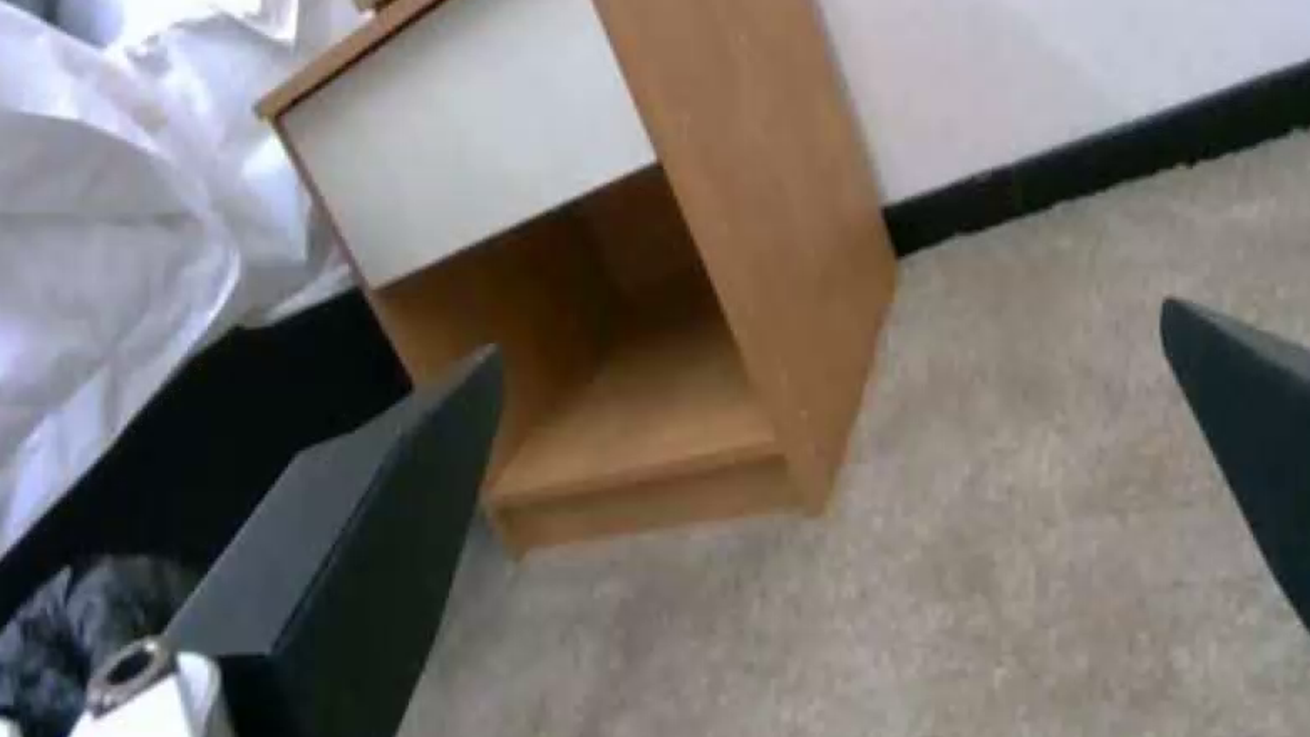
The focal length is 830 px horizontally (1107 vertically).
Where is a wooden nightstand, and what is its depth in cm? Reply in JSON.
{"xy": [721, 94], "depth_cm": 68.2}
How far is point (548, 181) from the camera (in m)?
0.658
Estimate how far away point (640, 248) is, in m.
1.067
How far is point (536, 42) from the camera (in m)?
0.603
